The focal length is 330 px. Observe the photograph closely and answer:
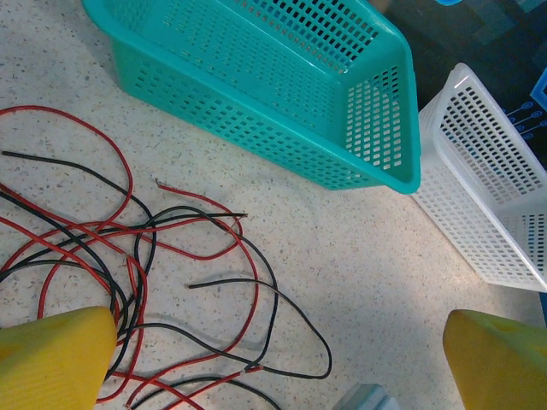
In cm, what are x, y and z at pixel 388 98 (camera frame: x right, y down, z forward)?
(15.3, -14.1, 44.0)

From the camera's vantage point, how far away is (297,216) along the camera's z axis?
395 millimetres

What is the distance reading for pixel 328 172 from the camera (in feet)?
1.231

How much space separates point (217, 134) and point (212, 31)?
148 mm

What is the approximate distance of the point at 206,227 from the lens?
327 mm

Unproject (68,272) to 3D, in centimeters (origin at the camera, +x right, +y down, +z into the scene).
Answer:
(-15.7, 5.2, 25.3)

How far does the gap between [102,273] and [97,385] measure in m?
0.195

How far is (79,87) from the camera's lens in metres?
0.299

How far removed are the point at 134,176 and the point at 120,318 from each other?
12.3cm

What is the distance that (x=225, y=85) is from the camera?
0.837 ft

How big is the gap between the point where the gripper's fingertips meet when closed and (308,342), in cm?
28.2

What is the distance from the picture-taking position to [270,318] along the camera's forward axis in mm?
335

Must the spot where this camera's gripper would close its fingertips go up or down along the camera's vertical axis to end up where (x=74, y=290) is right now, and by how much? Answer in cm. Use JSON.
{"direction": "down", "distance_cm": 3.2}

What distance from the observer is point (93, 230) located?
0.881 feet

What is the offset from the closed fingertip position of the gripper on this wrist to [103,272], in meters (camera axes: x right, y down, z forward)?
(-0.136, 0.020, 0.169)

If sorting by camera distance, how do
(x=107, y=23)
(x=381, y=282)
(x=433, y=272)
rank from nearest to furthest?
(x=107, y=23), (x=381, y=282), (x=433, y=272)

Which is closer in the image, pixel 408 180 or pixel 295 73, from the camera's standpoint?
pixel 408 180

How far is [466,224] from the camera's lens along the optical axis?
49.1 centimetres

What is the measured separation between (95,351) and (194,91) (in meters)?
0.236

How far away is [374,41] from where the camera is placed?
463 mm

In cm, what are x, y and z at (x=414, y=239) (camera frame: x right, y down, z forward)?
(21.6, 5.4, 50.7)

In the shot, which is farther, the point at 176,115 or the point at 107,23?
the point at 176,115

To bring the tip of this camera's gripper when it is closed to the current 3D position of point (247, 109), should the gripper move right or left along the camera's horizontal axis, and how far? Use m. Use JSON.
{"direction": "left", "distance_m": 0.022}

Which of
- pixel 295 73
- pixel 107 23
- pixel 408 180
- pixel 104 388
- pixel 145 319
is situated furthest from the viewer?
pixel 295 73

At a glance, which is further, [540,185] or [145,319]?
[540,185]

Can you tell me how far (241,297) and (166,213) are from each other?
10.8cm

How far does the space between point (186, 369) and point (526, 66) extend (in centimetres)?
67.7
